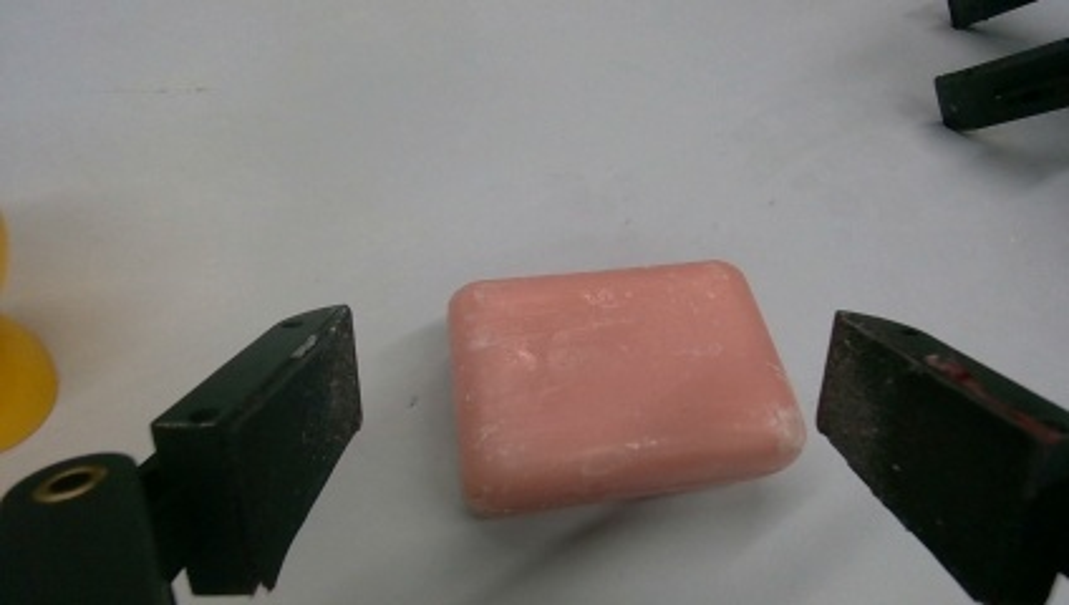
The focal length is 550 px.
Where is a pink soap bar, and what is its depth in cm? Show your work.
Position in the image: (626, 397)
Edges: (454, 401), (780, 369)
Apparent size = sqrt((780 - 454)**2 + (401 - 369)**2) = 328 px
Real size ~ 7.3 cm
Distance from the camera = focal length * real size / apparent size = 550 * 7.3 / 328 = 12.2 cm
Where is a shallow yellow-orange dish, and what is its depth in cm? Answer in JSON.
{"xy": [28, 369], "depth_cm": 13.3}
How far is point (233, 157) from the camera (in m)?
0.185
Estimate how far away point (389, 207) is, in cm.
17.7
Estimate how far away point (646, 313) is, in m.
0.127
